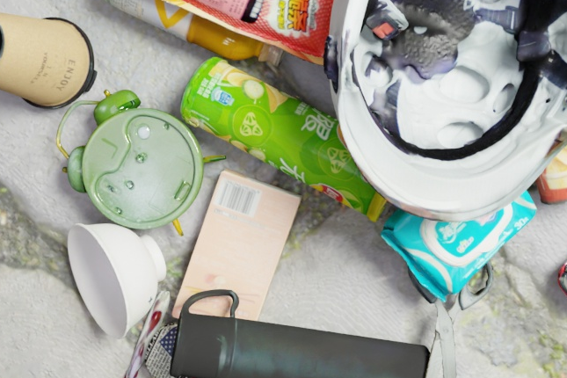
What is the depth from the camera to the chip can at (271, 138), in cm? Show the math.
Edge pixels: (183, 94), (385, 201)
Real span across the line of sight: about 21.5 cm
Span in pixels = sqrt((385 - 183)^2 + (201 - 94)^2) = 229 px
Focal length: about 810 px
Depth = focal length * real span / span in pixels = 810 * 21.5 / 229 = 76.0 cm
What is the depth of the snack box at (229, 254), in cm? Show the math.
Edge pixels: (261, 182), (215, 315)
Real span across the line of sight: about 14.2 cm
Span in pixels = sqrt((261 - 215)^2 + (315 - 182)^2) = 141 px
Depth = focal length * real span / span in pixels = 810 * 14.2 / 141 = 81.6 cm
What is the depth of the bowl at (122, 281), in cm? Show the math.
Edge pixels: (115, 224), (115, 339)
Real span across the line of sight: about 11.2 cm
Span in pixels = 339 - 224 = 115 px
Depth = focal length * real span / span in pixels = 810 * 11.2 / 115 = 78.9 cm
